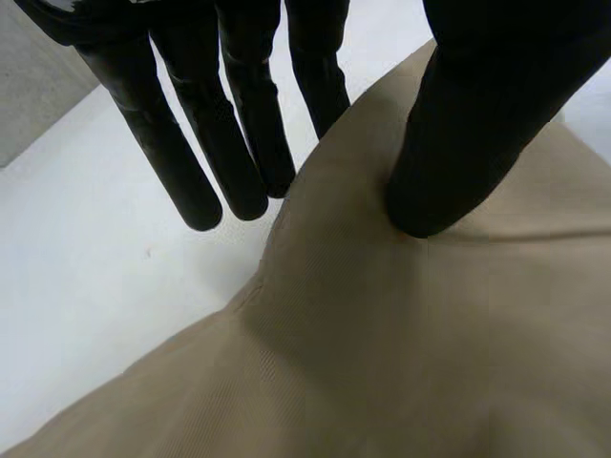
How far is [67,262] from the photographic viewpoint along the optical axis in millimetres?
404

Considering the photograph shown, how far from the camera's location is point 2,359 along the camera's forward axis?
0.351 meters

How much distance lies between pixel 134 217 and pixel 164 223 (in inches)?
1.74

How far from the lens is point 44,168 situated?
0.536m

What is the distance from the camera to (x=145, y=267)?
1.235 ft

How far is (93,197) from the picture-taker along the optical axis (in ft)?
1.503

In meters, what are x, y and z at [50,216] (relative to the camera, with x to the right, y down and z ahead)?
(-0.318, -0.020, 0.461)

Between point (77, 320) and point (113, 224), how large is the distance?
0.113m

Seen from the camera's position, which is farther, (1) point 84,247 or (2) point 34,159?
(2) point 34,159

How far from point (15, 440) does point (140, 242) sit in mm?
194

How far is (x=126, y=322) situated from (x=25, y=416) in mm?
106

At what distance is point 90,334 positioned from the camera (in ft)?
1.130

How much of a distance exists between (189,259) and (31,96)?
46.8 centimetres

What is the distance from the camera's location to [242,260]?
354 millimetres

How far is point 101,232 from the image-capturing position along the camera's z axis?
418 millimetres

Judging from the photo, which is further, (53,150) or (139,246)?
(53,150)

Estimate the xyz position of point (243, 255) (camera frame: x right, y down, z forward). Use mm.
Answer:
(-59, 22, 357)

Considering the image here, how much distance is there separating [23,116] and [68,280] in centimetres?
37.7

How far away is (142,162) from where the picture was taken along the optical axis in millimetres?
478

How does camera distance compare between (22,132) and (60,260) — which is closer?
(60,260)

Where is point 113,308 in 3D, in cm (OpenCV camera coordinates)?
(-18.4, 7.3, 35.5)
